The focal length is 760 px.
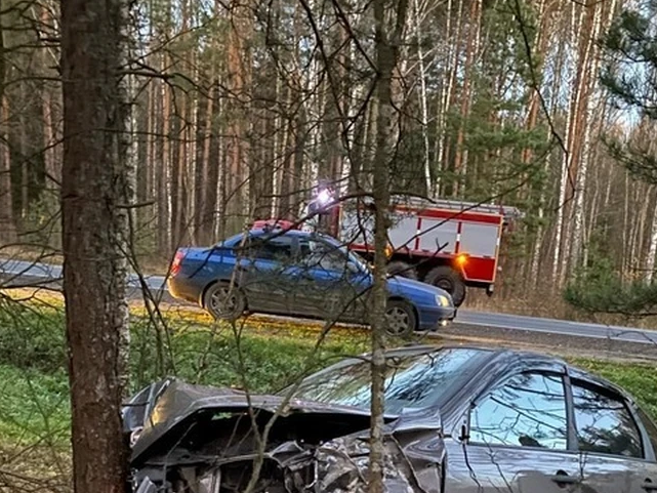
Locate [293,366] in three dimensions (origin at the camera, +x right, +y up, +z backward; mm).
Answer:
(-465, -1612, -10196)

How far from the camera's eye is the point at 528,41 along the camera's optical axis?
2988 mm

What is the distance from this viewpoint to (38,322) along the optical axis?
6.19 meters

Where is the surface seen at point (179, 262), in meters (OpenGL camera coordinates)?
(-1.81, -0.20, -9.42)

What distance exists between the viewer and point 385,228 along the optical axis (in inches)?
106

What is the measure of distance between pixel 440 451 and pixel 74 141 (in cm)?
214

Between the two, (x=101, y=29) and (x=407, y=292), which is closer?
(x=101, y=29)

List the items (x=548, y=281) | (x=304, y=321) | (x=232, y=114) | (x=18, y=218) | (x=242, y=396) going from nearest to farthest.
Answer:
(x=242, y=396)
(x=18, y=218)
(x=232, y=114)
(x=304, y=321)
(x=548, y=281)

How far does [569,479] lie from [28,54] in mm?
4010

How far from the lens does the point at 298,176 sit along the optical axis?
404 centimetres

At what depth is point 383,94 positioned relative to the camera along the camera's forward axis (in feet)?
8.72

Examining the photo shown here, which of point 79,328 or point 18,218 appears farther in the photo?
point 18,218

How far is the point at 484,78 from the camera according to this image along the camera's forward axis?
76.2ft

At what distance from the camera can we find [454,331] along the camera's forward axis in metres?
13.9

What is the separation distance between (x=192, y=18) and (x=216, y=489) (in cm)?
827

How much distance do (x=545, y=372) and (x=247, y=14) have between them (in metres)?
2.67

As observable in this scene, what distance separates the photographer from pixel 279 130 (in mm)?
3746

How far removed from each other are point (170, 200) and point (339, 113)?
68.7 ft

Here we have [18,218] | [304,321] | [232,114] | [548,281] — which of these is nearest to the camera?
[18,218]

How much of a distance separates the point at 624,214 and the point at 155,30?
28.1 m

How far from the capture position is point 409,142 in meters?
3.08

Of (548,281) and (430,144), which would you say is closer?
(430,144)

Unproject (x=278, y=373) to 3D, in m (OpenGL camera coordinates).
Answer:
(-0.65, -1.67, -9.96)
